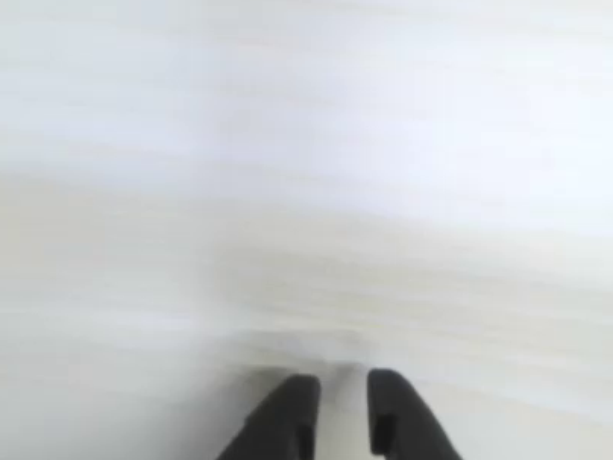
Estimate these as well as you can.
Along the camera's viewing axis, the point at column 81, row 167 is 123 mm out.
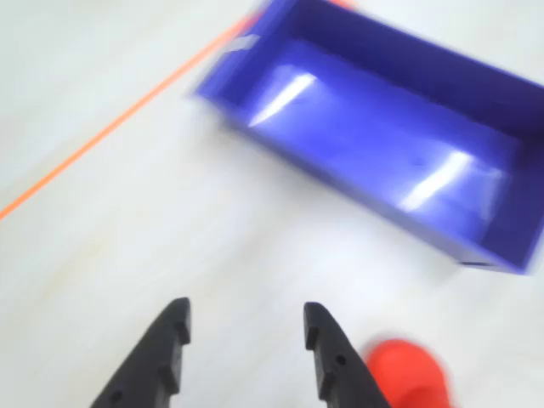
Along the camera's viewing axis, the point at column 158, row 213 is 254 mm out.
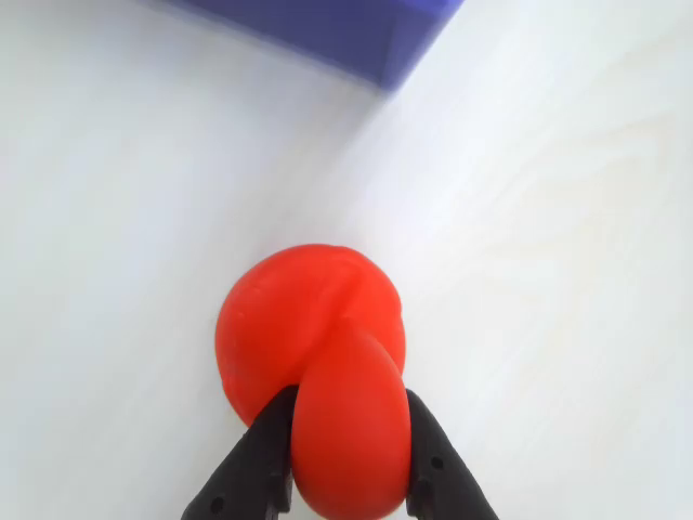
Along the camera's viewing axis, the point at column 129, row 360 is 142 mm out.
